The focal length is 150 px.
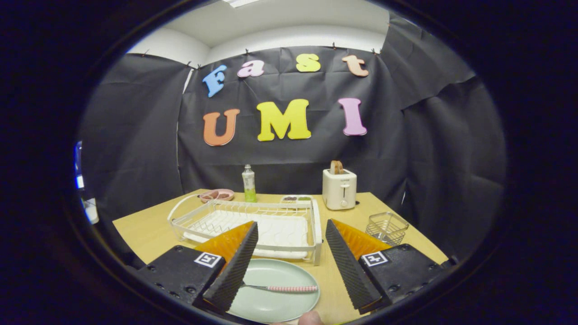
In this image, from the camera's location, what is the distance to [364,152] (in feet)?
2.920

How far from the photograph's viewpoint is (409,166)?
30.74 inches

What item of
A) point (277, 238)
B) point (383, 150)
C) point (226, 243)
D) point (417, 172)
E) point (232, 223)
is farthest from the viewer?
point (383, 150)

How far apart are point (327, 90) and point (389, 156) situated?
679mm

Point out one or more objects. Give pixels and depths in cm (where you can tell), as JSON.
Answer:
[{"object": "wooden table", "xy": [149, 228]}, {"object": "bottle", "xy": [248, 183], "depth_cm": 68.6}, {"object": "small wire basket", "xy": [386, 227]}, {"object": "pale green plate", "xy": [271, 300]}, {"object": "small tray", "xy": [295, 198], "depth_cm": 73.8}, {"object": "white wire dish rack", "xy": [278, 227]}]

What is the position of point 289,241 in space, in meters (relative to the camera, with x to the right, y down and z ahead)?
(-0.010, 0.233, 0.343)

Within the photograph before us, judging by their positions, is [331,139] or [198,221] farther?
[331,139]

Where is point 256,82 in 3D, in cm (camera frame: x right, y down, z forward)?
(-27.1, -71.2, 88.4)

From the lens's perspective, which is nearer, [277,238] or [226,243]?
[226,243]

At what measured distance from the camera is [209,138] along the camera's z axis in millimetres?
928

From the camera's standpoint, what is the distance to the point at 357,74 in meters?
0.814

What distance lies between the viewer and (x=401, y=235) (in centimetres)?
22.3

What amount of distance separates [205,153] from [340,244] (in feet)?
3.618

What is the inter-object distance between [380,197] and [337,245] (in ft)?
3.288

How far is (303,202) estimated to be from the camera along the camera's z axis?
677 mm

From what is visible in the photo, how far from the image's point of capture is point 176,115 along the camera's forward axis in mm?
858

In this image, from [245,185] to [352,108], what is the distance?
87.3 centimetres

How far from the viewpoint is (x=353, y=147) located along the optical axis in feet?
2.931
